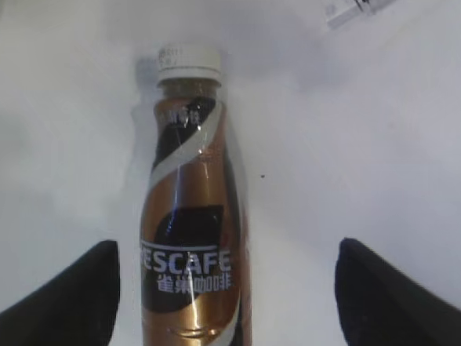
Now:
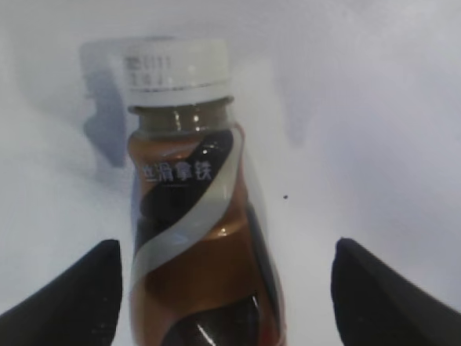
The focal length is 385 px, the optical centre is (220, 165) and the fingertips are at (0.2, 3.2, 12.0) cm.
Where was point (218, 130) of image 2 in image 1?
[208, 97]
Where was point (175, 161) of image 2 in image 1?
[178, 108]
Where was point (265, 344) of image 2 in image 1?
[225, 243]
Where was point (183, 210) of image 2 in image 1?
[179, 143]
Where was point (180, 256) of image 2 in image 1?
[174, 172]
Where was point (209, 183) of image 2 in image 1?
[198, 127]
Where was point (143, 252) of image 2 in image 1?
[155, 172]
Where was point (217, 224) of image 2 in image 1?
[199, 155]
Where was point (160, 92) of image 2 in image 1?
[174, 69]
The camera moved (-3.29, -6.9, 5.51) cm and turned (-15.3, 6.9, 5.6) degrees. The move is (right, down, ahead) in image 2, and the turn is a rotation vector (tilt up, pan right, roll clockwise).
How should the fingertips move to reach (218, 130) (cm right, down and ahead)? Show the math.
Same point in image 1: (208, 97)
Lens distortion: small
Corrected for the turn = (208, 97) rotated by (15.3, -6.9, -5.6) degrees = (145, -15)
Disparity in y = -15 − 130 = -145 px
Pixels from centre = -15 − 165 = -180 px
Depth = (focal length × move down − pixels from centre × move ahead) ÷ disparity = (385 × (-6.9) − (-180) × 5.51) ÷ (-145) = (-2656.5 − (-991.8)) ÷ (-145) = -1664.7 ÷ (-145) = 11.5 cm
Right of the camera = (x − centre x) × depth ÷ focal length = (218 − 220) × 11.5 ÷ 385 = -0.1 cm
Down from the camera = (y − centre y) × depth ÷ focal length = (130 − 165) × 11.5 ÷ 385 = -1.0 cm
Offset = (right, down, depth) − fingertips = (-0.1, -1.0, 11.5) − (0.2, 3.2, 12.0) = (-0.3, -4.2, -0.5) cm
Would closing now pinch that exact spot? no
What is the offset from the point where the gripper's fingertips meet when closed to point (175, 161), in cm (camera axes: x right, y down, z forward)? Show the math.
Same point in image 1: (178, 108)
Lens distortion: small
Corrected for the turn = (178, 108) rotated by (15.3, -6.9, -5.6) degrees = (113, 1)
Disparity in y = 1 − 161 = -160 px
Pixels from centre = 1 − 165 = -164 px
Depth = (focal length × move down − pixels from centre × move ahead) ÷ disparity = (385 × (-6.9) − (-164) × 5.51) ÷ (-160) = (-2656.5 − (-903.64)) ÷ (-160) = -1752.86 ÷ (-160) = 11.0 cm
Right of the camera = (x − centre x) × depth ÷ focal length = (175 − 220) × 11.0 ÷ 385 = -1.3 cm
Down from the camera = (y − centre y) × depth ÷ focal length = (161 − 165) × 11.0 ÷ 385 = -0.1 cm
Offset = (right, down, depth) − fingertips = (-1.3, -0.1, 11.0) − (0.2, 3.2, 12.0) = (-1.5, -3.3, -1.0) cm
Would closing now pinch that exact spot? no
